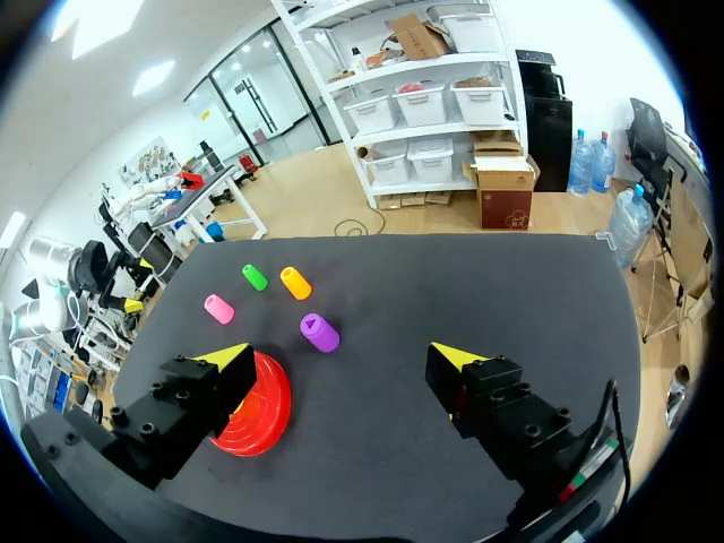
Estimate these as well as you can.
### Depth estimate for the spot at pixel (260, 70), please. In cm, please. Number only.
290.5

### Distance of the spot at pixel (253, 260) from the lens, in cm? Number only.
54.5

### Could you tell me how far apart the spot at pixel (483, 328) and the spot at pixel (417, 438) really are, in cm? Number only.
15.1

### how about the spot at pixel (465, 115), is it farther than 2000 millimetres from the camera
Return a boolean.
False

